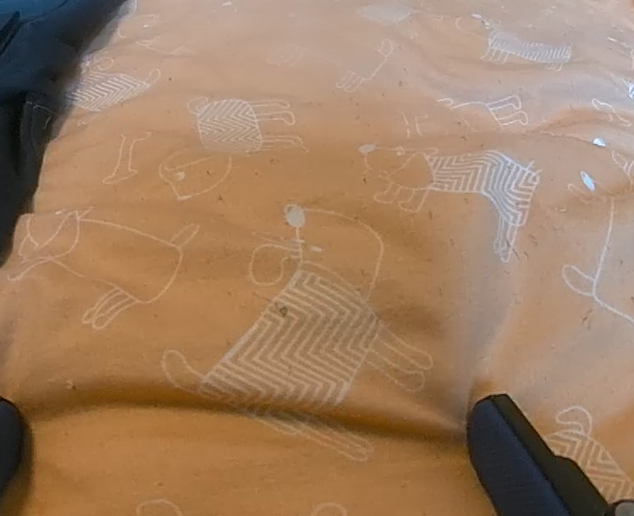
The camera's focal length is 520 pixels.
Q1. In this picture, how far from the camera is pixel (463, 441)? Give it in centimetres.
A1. 9.7 centimetres

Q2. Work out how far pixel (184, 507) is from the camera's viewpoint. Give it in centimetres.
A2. 8.3 centimetres

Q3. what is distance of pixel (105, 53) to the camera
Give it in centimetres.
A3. 17.6 centimetres

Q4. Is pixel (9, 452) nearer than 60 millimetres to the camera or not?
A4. no

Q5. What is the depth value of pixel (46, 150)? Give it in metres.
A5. 0.141 metres

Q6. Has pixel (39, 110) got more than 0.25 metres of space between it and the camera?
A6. no

